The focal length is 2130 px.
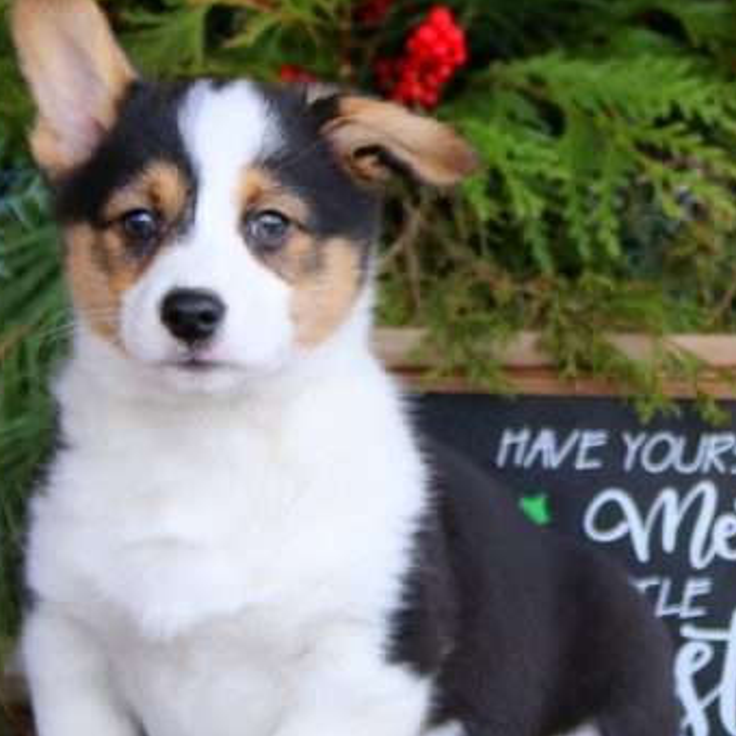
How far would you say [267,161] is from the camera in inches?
79.7

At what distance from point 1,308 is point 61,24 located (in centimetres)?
59

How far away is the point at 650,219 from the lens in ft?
8.85

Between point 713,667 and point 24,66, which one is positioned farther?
point 713,667

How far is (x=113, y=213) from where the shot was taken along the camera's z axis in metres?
2.03

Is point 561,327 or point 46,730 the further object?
point 561,327

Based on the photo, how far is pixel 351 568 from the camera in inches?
81.1

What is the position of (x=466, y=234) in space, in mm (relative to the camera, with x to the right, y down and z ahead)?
(121, -163, 2621)

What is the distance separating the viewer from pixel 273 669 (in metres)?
2.07

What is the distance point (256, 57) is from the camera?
2.64 meters

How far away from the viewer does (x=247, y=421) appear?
2103mm

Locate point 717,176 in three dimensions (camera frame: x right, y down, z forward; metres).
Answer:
(0.45, -0.24, 2.73)

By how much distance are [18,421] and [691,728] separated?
33.9 inches

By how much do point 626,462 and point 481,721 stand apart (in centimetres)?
44

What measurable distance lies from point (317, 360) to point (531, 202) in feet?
1.63

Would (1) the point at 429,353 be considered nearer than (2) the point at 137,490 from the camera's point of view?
No

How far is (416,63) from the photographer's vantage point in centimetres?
255

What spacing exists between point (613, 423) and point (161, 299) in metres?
0.76

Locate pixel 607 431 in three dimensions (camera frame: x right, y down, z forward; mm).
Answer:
(281, 75, 2508)

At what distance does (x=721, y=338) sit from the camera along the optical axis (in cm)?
248

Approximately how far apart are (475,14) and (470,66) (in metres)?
0.11
